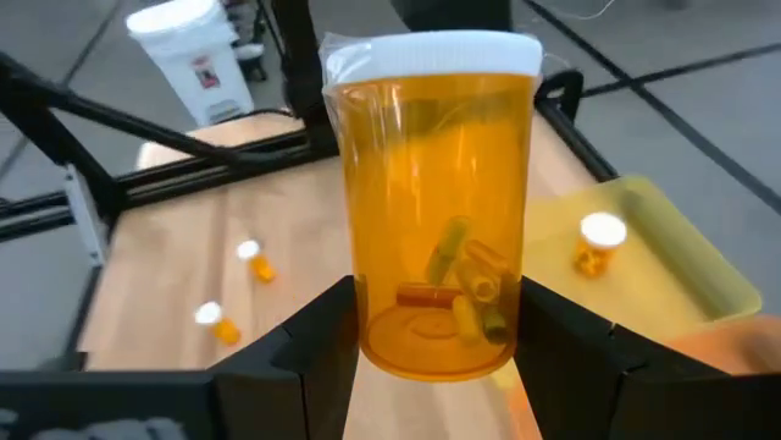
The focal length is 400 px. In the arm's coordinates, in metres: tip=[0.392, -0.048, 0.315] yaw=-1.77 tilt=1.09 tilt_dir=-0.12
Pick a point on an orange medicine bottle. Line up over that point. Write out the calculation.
Orange medicine bottle: at (435, 209)
Going straight down, the gripper lands at: (430, 289)
Error right in the picture ≈ 0.003 m
Error up in the picture ≈ -0.005 m, after correcting for the viewing angle (in raw pixels, the point is above the landing spot)
Picture right, in the arm's axes = (cos(yaw), sin(yaw)) = (cos(-1.77), sin(-1.77)) = (-0.198, -0.980)
Picture up, in the arm's axes = (-sin(yaw), cos(yaw)) = (0.980, -0.198)
Move = error right * picture right + error up * picture up = 0.003 * (-0.198, -0.980) + (-0.005) * (0.980, -0.198) = (-0.005, -0.002) m
Goal = tip + move = (0.392, -0.048) + (-0.005, -0.002) = (0.387, -0.050) m
Distance to move = sqrt((-0.005)^2 + (-0.002)^2) = 0.005 m
Lined up already (within 0.02 m)? 0.005 < 0.02, so yes
